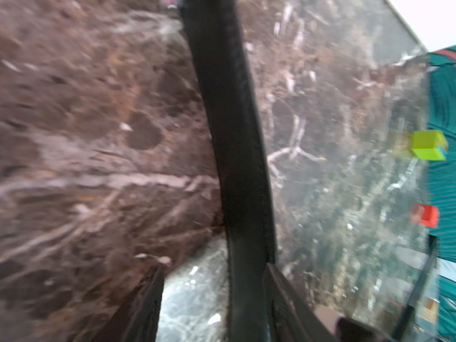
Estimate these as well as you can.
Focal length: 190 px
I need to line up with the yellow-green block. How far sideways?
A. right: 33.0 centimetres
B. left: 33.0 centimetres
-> A.
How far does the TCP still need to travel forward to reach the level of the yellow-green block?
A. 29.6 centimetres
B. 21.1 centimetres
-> B.
